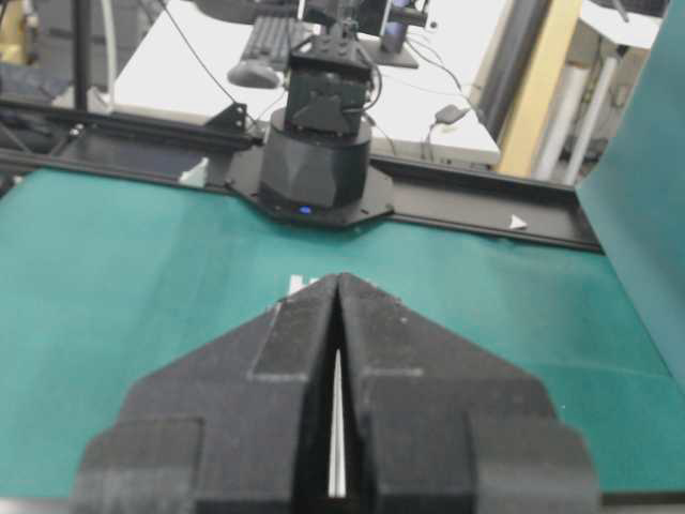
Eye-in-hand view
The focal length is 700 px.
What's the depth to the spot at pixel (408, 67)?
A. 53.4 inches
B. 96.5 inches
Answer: A
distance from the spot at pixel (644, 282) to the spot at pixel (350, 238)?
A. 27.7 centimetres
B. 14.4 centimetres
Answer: A
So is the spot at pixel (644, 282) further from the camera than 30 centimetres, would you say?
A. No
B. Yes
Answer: B
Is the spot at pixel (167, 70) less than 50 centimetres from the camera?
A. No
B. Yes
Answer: A
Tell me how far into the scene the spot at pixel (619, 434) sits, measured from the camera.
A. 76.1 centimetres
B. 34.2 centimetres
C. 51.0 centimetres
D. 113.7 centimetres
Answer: C
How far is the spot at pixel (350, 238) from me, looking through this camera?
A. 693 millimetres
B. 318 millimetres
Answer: A
